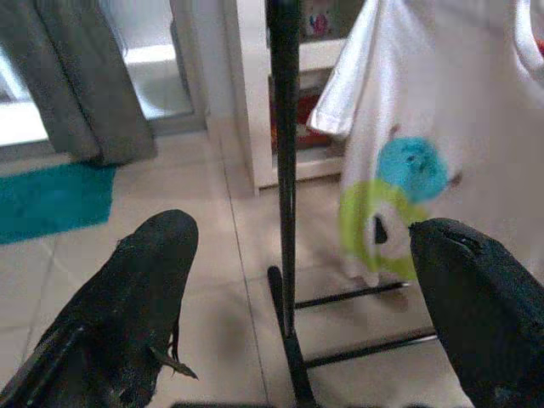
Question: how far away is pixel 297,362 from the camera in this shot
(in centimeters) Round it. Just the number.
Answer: 77

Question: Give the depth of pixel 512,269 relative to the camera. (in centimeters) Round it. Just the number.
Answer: 7

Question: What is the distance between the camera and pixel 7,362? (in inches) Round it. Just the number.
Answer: 31

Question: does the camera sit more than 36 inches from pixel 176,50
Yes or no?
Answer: yes

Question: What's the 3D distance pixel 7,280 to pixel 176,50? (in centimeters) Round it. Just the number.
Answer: 87

